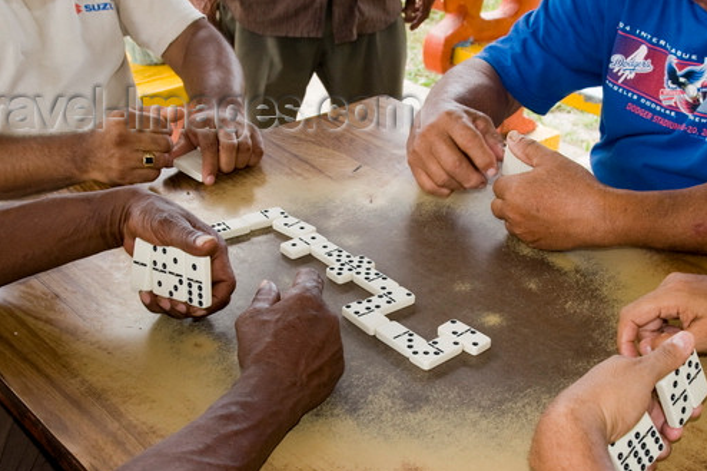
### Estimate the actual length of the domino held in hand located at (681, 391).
Best guess, 0.052 m.

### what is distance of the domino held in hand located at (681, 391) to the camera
Looks like 0.749 m.

